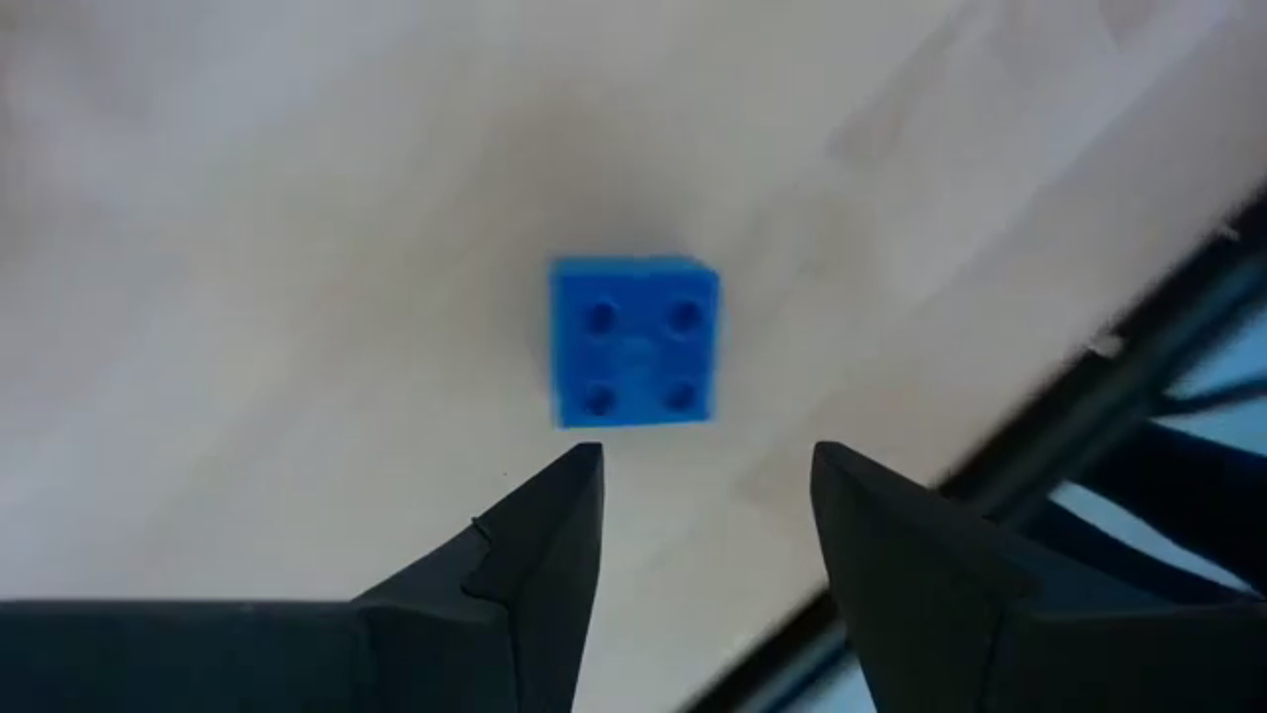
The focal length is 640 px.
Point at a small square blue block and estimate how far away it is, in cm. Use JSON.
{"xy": [634, 343], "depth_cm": 12.9}
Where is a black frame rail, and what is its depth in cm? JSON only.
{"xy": [1109, 399], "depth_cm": 17.9}
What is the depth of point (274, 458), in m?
0.143
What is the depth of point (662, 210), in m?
0.140
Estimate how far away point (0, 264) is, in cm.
11.9
